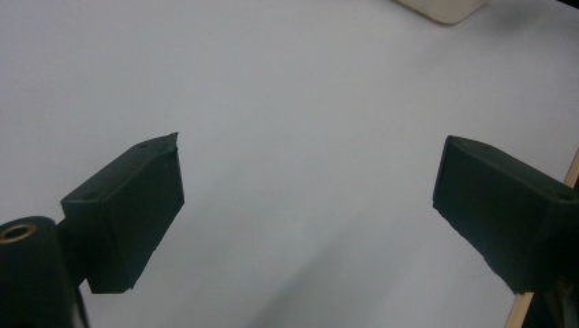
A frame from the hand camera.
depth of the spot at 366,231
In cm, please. 18.0 centimeters.
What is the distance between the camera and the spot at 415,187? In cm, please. 20.4 centimeters.
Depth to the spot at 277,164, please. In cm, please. 20.2 centimeters.
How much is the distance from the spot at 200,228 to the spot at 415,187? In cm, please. 14.4 centimeters.
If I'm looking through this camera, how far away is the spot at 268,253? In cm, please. 16.4 centimeters.
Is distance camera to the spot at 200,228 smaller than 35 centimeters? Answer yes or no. Yes.
